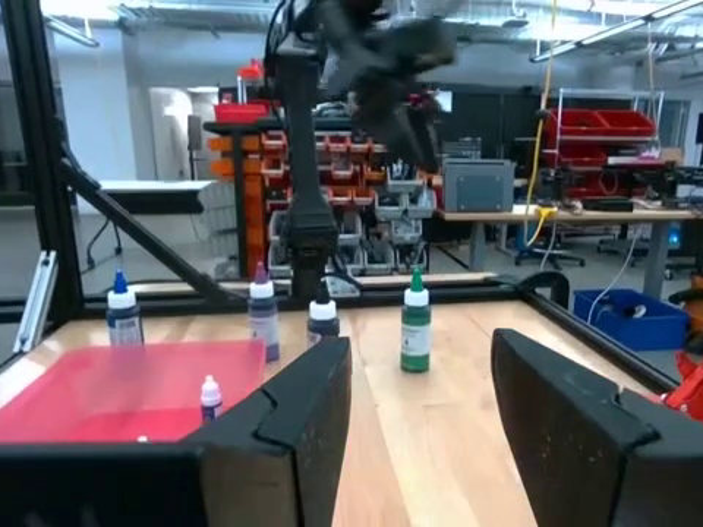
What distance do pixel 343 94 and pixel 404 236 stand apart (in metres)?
1.945

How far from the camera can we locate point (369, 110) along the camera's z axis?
0.427m

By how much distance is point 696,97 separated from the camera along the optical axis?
14.789 feet

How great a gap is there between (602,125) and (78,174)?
123.19 inches

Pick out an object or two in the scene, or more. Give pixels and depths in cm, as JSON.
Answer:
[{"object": "green bottle", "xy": [415, 325], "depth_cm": 53.0}]

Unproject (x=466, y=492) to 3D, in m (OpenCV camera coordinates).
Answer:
(0.088, 0.175, 0.353)

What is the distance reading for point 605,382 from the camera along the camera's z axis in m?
0.074

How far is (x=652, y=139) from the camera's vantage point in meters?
2.968

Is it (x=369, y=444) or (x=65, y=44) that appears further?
(x=65, y=44)

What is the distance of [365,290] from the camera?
2.581ft

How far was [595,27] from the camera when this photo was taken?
169.30 inches

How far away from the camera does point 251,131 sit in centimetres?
234.2

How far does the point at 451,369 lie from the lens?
54.8cm

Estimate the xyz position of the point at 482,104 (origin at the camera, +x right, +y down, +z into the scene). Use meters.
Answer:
(1.026, -1.238, 3.640)

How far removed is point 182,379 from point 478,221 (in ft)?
6.406

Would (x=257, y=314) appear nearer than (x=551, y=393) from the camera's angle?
No

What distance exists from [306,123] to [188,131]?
426.4 cm

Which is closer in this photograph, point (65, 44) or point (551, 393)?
point (551, 393)
